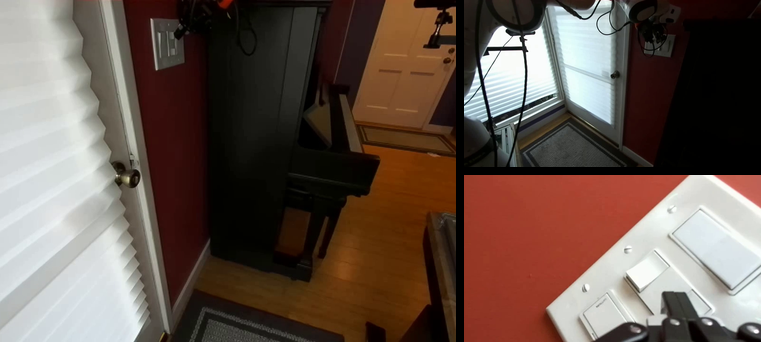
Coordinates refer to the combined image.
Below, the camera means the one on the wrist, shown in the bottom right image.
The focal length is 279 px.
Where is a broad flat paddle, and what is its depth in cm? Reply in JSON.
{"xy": [720, 250], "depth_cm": 18.6}
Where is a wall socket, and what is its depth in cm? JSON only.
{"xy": [688, 267], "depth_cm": 19.1}
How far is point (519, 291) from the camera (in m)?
0.249
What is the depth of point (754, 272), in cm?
17.3
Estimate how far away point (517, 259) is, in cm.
26.2
